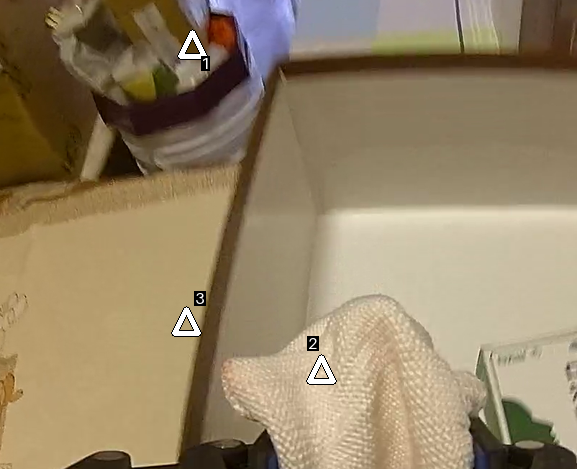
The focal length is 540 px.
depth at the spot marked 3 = 0.65 metres
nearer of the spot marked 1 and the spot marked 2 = The spot marked 2
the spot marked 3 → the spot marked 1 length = 0.50 metres
